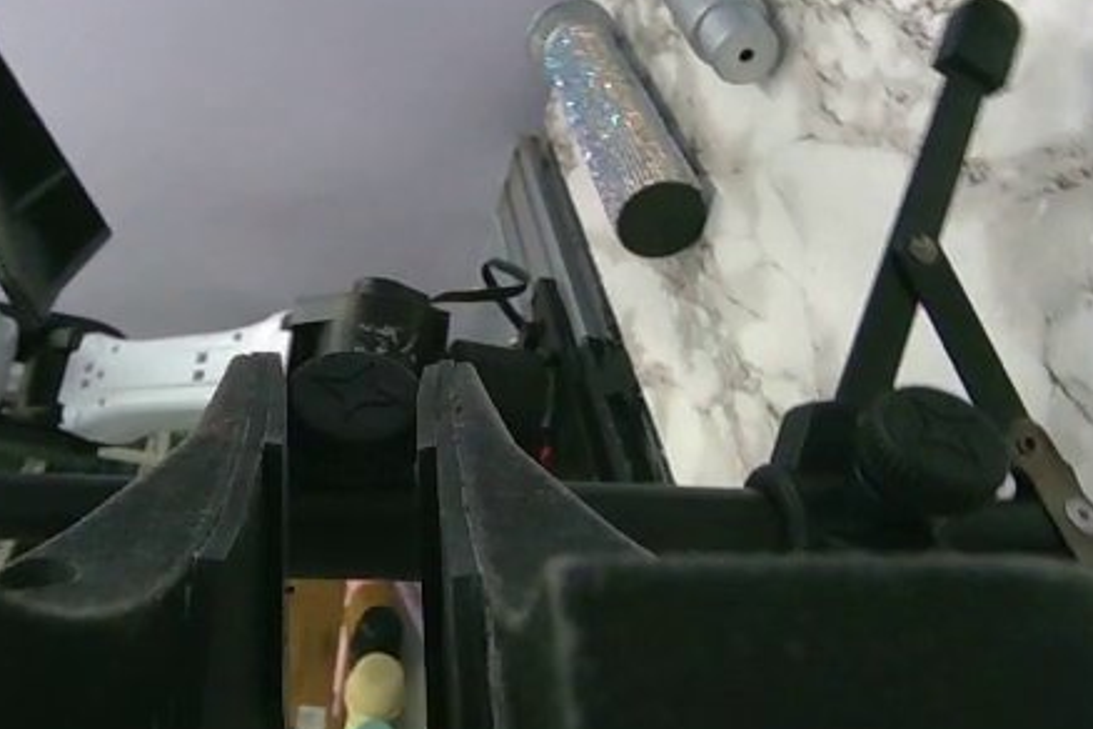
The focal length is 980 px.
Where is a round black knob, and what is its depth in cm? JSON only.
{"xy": [934, 458], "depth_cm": 15.3}
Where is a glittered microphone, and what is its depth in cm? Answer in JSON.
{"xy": [657, 198], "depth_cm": 39.9}
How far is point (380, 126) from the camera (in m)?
0.77
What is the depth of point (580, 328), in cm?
55.5
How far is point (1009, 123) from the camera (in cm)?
24.0
